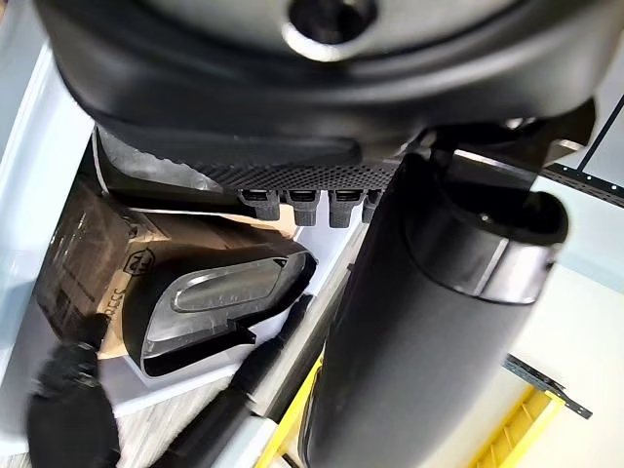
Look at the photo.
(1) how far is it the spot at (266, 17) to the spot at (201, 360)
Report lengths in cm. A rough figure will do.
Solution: about 38 centimetres
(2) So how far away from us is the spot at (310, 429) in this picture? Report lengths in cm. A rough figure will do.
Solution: about 8 centimetres
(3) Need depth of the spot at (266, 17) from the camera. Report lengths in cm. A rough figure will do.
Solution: about 4 centimetres
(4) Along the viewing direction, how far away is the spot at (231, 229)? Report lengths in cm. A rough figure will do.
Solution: about 36 centimetres
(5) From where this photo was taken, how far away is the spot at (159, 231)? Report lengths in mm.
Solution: about 268 millimetres
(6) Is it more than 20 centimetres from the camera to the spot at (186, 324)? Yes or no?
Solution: yes
